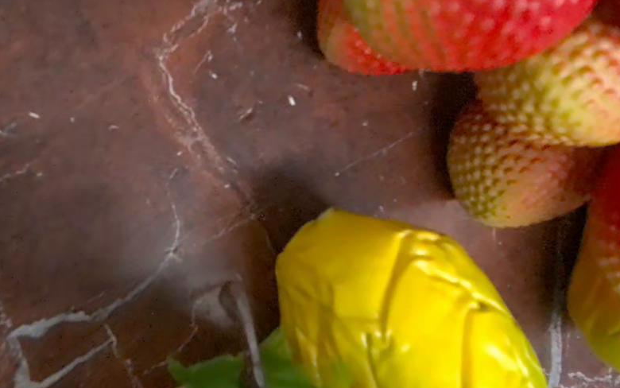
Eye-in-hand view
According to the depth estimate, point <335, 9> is 120 millimeters from the camera.
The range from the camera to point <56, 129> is 103 millimeters.
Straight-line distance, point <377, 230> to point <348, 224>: 7 millimeters.
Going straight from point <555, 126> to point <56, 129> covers 97 millimeters.
